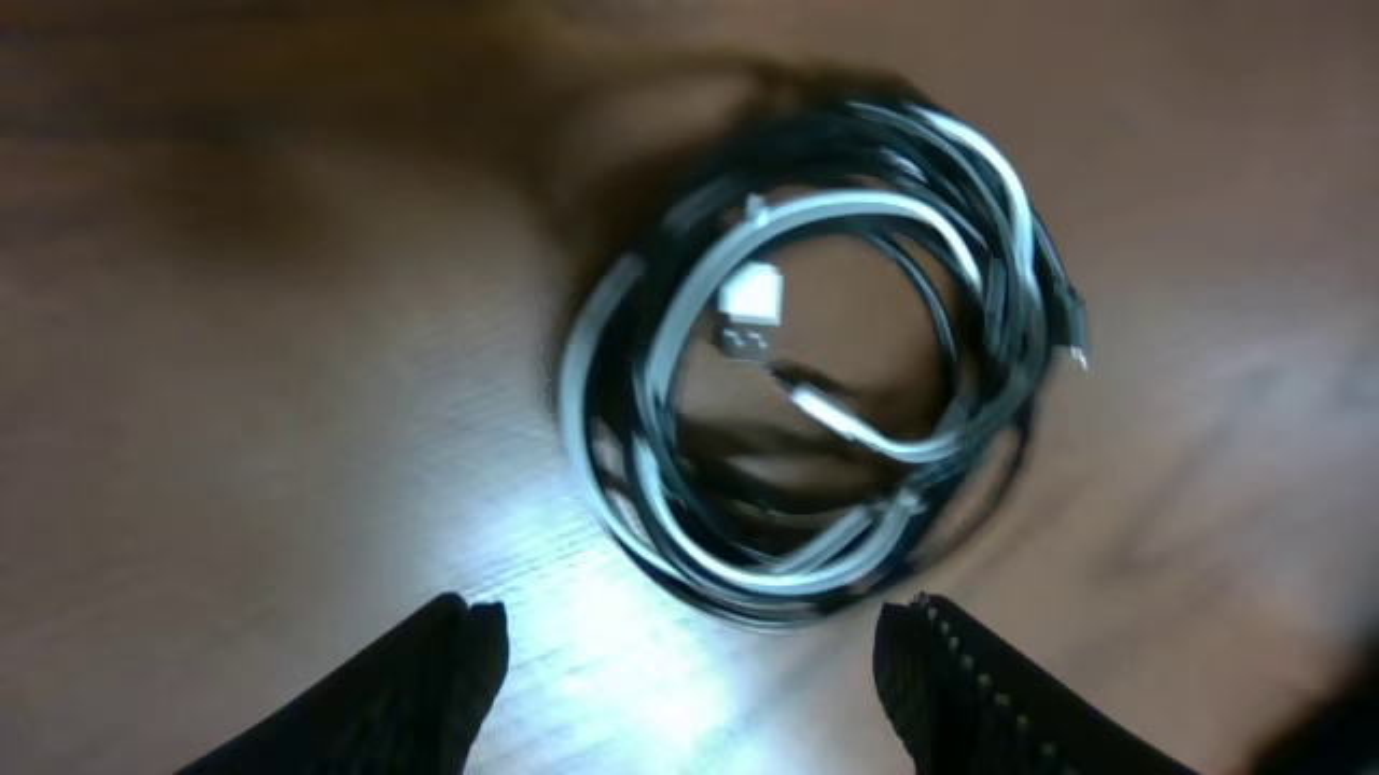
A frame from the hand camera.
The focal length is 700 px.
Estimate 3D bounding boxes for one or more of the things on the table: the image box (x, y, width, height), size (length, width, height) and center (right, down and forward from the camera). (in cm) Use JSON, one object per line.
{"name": "coiled black white cable", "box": [558, 95, 528, 531], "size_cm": [14.6, 13.6, 1.8], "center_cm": [4.3, 0.0, 19.6]}

